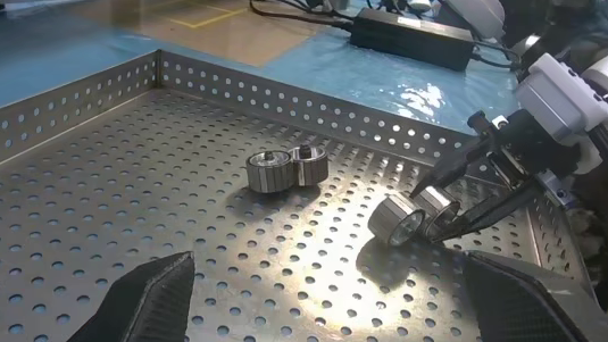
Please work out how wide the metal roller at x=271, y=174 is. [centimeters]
3.4 cm.
